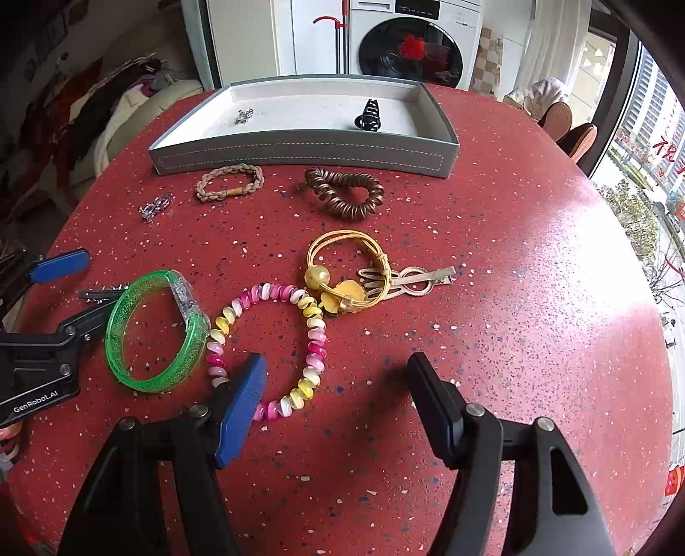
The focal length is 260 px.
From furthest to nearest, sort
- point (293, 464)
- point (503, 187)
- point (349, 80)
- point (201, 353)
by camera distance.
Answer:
point (349, 80) > point (503, 187) > point (201, 353) > point (293, 464)

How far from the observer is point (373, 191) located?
16.2 cm

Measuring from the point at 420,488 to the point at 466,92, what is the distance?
23.85 inches

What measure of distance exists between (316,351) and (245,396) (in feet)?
0.136

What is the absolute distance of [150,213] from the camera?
0.180m

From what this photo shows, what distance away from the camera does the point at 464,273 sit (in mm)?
151

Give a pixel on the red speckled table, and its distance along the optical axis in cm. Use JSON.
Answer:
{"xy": [514, 300], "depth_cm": 14.1}

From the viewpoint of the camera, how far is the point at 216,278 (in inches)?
5.93

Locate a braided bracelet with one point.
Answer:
(229,183)

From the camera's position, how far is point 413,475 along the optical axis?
0.317ft

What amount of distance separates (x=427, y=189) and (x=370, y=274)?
99mm

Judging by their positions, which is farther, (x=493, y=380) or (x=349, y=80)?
(x=349, y=80)

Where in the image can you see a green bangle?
[154, 334]

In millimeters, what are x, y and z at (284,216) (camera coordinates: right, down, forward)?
(-35, -52, 175)

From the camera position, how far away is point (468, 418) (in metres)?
0.068

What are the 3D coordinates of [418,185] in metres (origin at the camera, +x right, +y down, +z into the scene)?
(0.067, -0.086, 0.193)

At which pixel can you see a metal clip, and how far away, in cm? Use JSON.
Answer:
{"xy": [420, 280], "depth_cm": 14.4}

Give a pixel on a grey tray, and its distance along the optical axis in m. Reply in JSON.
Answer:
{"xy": [300, 156], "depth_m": 0.197}

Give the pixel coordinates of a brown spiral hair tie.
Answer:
[345,193]

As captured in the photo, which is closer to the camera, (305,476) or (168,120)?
(305,476)

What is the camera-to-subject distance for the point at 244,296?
0.137m

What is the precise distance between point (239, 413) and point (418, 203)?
0.176 meters

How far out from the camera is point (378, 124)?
0.216 metres
